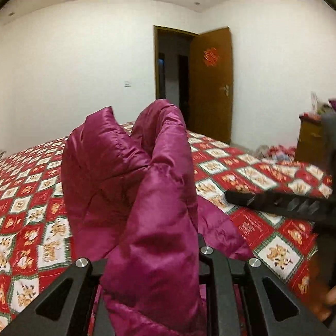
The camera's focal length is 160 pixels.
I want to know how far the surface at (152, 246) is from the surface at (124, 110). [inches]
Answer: About 91.5 inches.
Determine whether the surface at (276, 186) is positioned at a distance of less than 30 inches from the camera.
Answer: Yes.
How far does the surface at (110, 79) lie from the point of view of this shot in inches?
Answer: About 73.0 inches.
